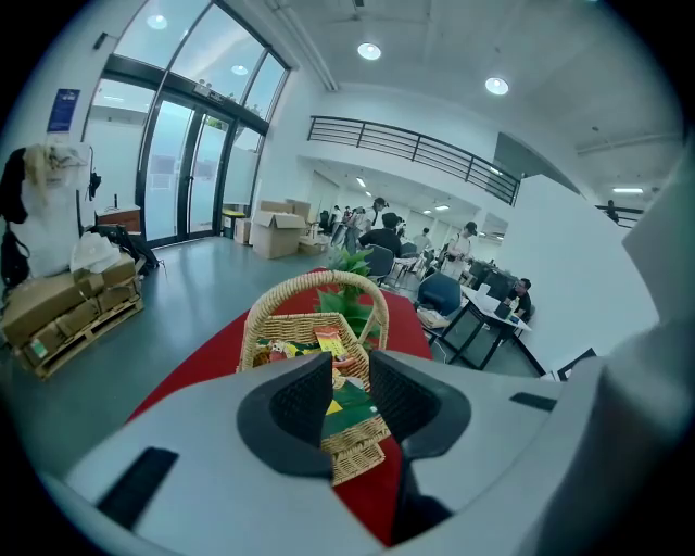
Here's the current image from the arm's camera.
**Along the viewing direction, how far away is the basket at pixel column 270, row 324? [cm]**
Roughly 22.6 centimeters.

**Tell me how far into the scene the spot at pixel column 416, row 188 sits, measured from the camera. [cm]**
Roughly 403.7 centimeters.

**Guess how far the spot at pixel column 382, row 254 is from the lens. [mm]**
Roughly 1981 millimeters.

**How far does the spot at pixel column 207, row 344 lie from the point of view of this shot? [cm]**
Roughly 33.5 centimeters.

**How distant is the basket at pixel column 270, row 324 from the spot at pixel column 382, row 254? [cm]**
Roughly 186.1 centimeters.

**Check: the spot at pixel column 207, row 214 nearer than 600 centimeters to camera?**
Yes.

